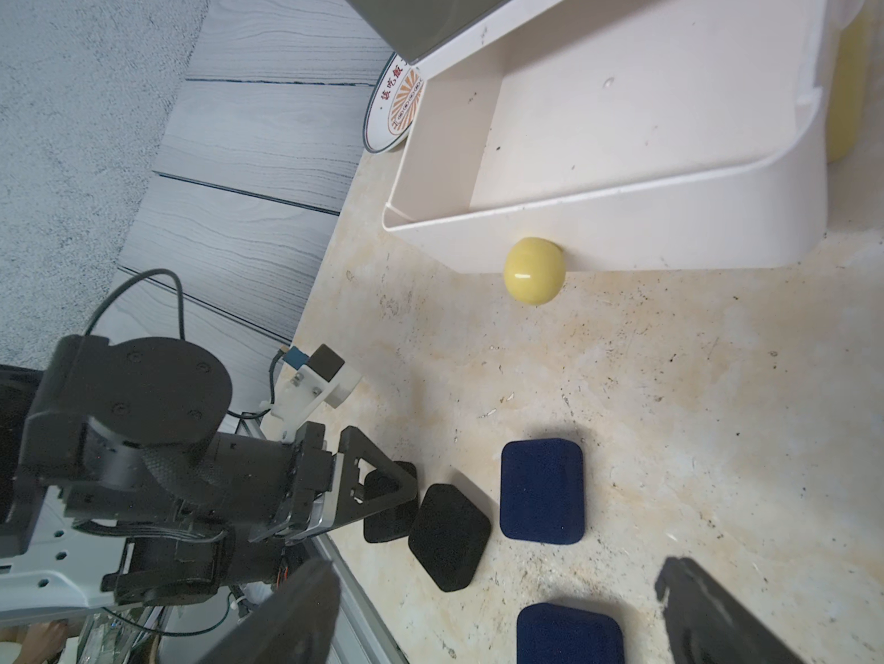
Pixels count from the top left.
(1) Operator question: how far should I jog the arm left/right and up/down to center on the yellow knob? Roughly is fine.
Solution: To center the yellow knob on the tool axis, the gripper moves 1cm right and 4cm up.
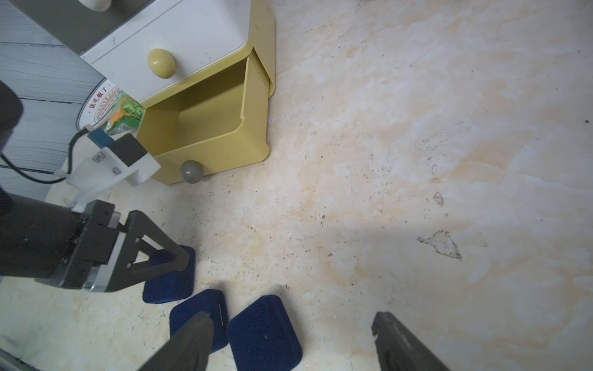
(2) Operator question: how far should I jog the arm left/right and up/down to center on the grey knob? Roughly is fine.
Solution: To center the grey knob on the tool axis, the gripper moves 13cm left and 0cm up.
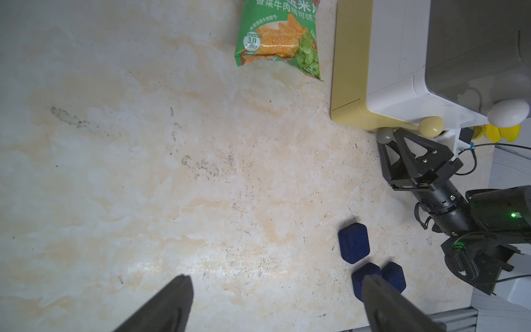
(3) Operator question: how far should I jog the arm left/right and up/down to center on the yellow knob? Roughly is fine.
Solution: To center the yellow knob on the tool axis, the gripper moves 22cm right and 3cm up.
